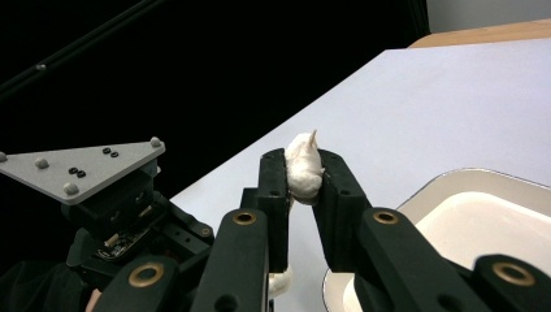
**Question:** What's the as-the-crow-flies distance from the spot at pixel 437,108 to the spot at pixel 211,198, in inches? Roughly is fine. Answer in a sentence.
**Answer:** The vector from the spot at pixel 437,108 to the spot at pixel 211,198 has a length of 13in.

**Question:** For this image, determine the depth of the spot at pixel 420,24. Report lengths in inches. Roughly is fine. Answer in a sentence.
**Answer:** The camera sees the spot at pixel 420,24 at a depth of 50in.

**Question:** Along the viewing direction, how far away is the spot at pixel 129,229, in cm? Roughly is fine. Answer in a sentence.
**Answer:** The depth of the spot at pixel 129,229 is 18cm.

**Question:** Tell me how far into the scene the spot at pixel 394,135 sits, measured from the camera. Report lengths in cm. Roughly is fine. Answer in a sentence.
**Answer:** The spot at pixel 394,135 appears at a camera distance of 32cm.

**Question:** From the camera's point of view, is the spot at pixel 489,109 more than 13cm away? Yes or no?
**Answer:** yes

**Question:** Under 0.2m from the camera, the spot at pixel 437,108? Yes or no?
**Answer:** no

